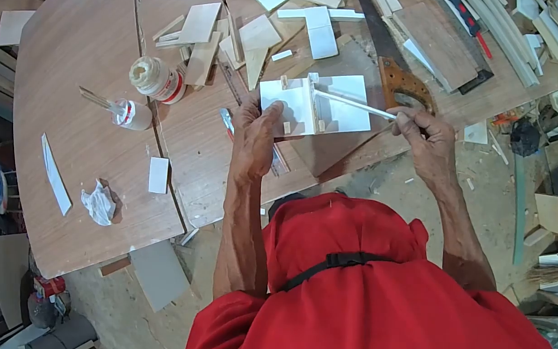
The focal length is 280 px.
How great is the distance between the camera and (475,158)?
1195mm

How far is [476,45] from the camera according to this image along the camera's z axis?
0.477 meters

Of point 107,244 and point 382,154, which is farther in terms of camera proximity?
point 107,244

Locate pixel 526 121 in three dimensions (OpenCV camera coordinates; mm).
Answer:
(1334, -291, 1054)

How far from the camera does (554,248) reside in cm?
113.8

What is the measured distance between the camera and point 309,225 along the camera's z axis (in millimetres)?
486

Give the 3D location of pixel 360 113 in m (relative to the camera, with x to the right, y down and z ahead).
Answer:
(0.117, -0.089, 0.388)

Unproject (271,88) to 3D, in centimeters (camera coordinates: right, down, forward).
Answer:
(-1.3, -12.7, 40.0)

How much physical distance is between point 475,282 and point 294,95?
384mm

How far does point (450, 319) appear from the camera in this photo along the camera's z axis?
0.193 meters

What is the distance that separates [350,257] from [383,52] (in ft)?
1.323

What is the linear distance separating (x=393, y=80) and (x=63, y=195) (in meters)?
0.950

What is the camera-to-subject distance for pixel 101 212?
0.599m

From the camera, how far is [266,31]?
1.825ft

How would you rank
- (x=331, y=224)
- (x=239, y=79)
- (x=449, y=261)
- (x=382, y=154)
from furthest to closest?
(x=239, y=79), (x=382, y=154), (x=331, y=224), (x=449, y=261)

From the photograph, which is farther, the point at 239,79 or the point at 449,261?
the point at 239,79

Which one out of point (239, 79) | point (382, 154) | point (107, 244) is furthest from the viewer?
point (107, 244)

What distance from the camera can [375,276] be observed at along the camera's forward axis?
30.1 centimetres

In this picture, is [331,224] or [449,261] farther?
[331,224]

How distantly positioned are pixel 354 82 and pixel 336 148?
16.2 centimetres

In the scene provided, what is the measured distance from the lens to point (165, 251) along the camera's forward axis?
51.54 inches

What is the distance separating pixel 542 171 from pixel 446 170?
1536 mm

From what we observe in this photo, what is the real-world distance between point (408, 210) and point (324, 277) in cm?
108.0
